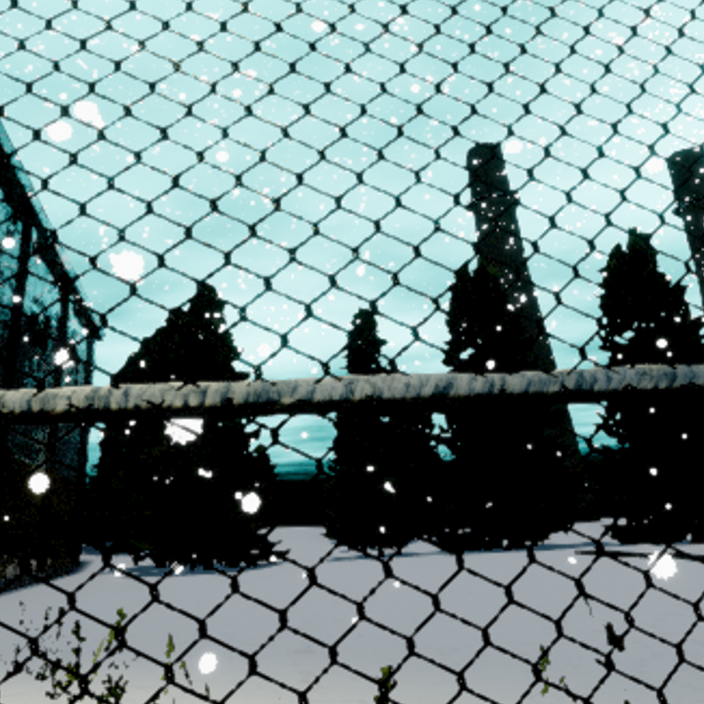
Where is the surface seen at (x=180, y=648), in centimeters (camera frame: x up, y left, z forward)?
(-354, 216, 928)

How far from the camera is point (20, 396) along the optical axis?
57.8 inches

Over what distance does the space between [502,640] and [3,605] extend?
14027 mm

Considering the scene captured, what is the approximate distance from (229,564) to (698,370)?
39.8 metres

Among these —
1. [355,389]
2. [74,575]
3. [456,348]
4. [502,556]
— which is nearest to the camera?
[355,389]

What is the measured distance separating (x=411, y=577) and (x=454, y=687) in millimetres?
13235

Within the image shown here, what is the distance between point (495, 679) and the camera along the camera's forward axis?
6623 millimetres

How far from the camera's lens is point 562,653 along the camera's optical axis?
25.0 feet

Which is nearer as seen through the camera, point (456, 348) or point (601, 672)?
point (601, 672)

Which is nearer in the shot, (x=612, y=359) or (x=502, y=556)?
(x=502, y=556)

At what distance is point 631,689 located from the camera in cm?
593

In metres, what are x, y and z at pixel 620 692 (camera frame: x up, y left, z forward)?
(-2.44, -1.98, 5.88)

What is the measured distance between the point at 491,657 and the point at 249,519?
1299 inches

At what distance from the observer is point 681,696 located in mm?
5698

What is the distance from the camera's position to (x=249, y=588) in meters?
18.8

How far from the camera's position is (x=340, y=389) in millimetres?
1582

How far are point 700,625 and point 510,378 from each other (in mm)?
8647

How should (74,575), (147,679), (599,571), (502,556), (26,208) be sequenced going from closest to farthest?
(147,679), (599,571), (502,556), (26,208), (74,575)

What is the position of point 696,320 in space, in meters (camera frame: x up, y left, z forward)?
(1.60, -14.12, 29.69)

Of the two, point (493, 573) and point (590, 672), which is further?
point (493, 573)

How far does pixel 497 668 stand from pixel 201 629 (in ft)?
20.4

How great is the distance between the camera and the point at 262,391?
1.55 meters

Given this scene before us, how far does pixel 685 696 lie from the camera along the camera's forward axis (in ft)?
18.7
